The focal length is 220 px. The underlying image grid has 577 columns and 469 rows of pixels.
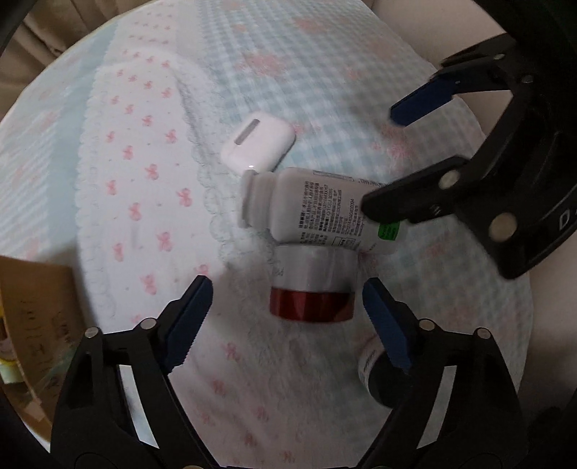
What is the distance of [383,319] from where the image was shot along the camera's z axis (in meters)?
0.085

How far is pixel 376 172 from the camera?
0.550ft

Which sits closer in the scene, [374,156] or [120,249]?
[120,249]

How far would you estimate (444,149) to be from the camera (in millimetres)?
181

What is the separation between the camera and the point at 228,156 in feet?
0.508

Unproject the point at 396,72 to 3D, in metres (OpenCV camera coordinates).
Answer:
(0.141, -0.195, 0.211)

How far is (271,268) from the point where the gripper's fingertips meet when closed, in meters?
0.018

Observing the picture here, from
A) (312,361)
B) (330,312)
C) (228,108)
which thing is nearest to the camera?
(330,312)

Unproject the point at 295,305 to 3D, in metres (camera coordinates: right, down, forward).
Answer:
(0.004, 0.042, 0.109)

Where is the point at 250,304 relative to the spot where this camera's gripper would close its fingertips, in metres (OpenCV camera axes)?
(-0.024, 0.018, 0.007)

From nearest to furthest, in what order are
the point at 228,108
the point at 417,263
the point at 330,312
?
the point at 330,312 < the point at 417,263 < the point at 228,108

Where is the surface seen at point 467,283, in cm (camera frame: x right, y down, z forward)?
(16.4, 5.4, 14.8)

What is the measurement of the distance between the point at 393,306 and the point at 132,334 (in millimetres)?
108

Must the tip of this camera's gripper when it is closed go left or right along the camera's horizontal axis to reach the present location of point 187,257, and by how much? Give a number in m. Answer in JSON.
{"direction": "left", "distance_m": 0.069}

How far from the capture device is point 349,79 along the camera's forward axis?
196 millimetres

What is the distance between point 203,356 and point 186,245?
0.259ft

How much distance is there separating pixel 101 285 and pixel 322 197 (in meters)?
0.183

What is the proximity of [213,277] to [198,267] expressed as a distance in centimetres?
1.2

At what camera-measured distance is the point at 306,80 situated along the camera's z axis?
0.189 meters

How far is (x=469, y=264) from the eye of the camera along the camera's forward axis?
0.498ft

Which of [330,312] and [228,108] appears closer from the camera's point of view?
[330,312]

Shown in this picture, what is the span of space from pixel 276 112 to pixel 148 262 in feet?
0.522

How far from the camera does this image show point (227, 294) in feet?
0.453

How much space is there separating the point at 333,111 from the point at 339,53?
113mm

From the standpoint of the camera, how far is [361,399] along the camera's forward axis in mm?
122

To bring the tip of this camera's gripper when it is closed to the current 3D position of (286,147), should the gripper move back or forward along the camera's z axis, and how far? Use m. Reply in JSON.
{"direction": "forward", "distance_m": 0.033}
